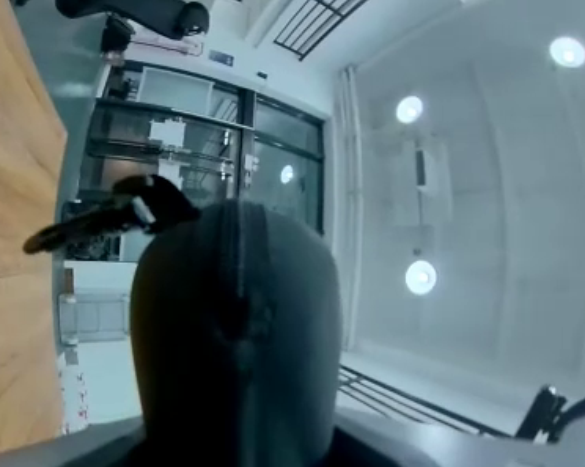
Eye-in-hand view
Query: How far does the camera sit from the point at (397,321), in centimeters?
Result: 377.4 cm
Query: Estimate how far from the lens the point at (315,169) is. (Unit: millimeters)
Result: 5023 mm
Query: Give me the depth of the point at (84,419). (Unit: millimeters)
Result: 1510 mm
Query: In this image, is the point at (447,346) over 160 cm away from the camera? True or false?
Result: true
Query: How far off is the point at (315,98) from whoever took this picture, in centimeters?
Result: 477.6 cm
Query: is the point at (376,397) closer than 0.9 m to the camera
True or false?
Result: false
